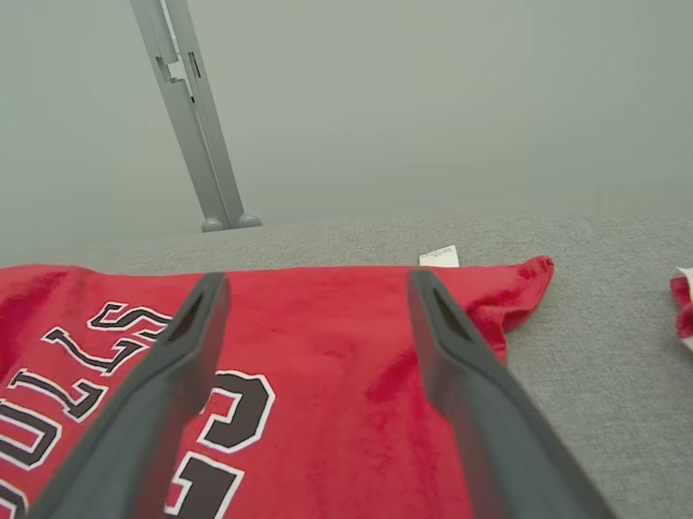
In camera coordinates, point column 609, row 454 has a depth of 200 mm.
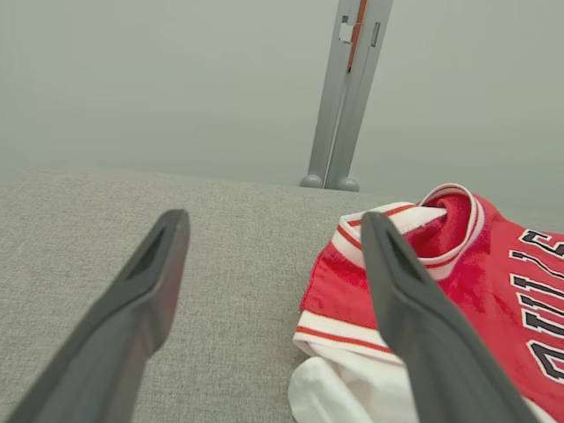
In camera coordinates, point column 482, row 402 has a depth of 63 mm.
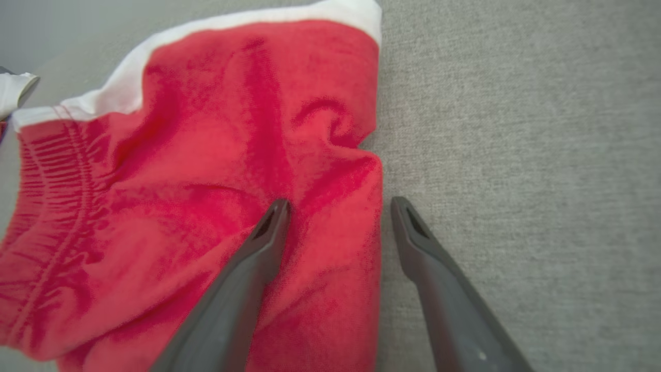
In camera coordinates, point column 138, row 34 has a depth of 250 mm.
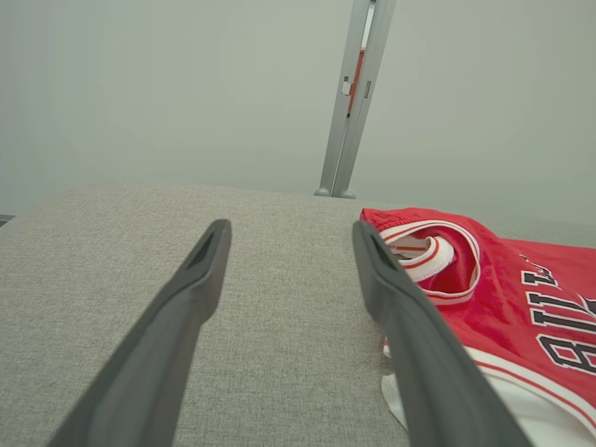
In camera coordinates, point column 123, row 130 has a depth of 664 mm.
